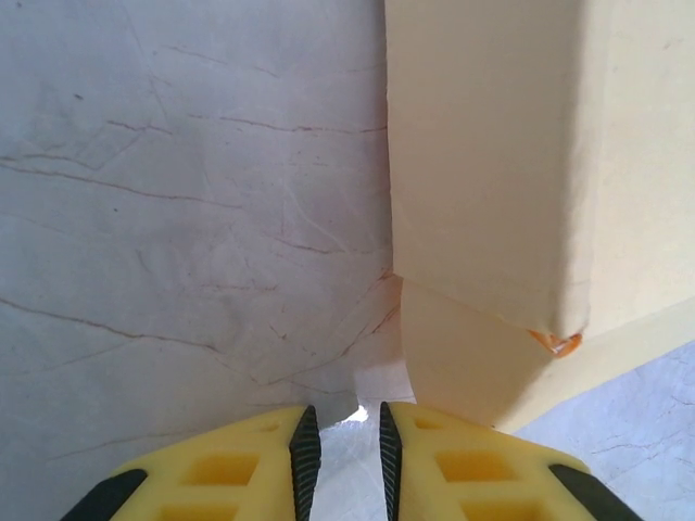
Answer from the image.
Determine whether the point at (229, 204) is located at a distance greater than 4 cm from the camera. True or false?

True

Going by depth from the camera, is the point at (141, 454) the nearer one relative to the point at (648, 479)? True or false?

True

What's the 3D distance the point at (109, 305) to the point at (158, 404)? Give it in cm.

~2.0 cm

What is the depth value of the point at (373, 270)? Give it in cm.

~9.3 cm

